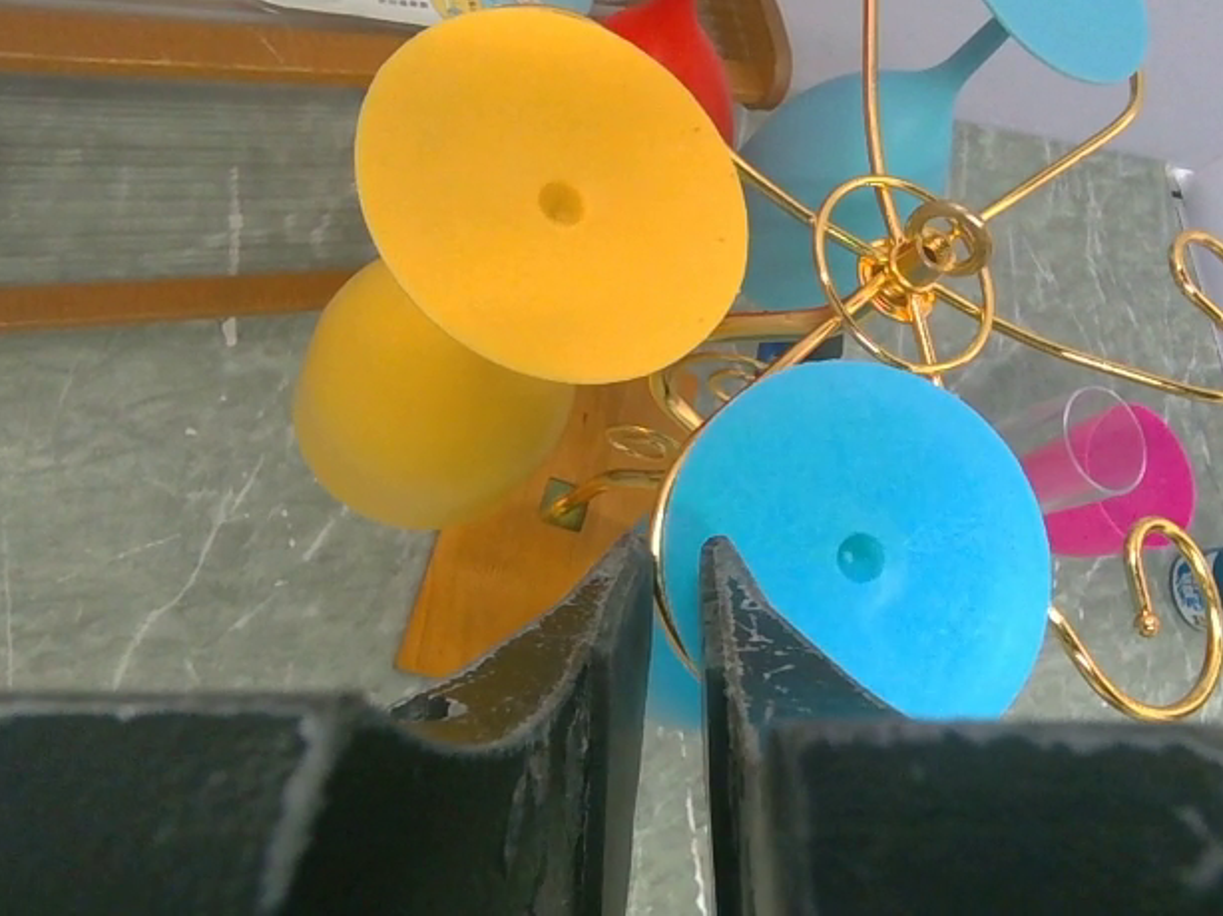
**Question:** Scanning the photo from its right edge to its left, does the centre come before or after the pink cup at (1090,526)?
**Answer:** after

**Question:** If the camera turned toward the pink cup and badly overshot, from which edge of the view would the pink cup leave, right or left?
**Answer:** left

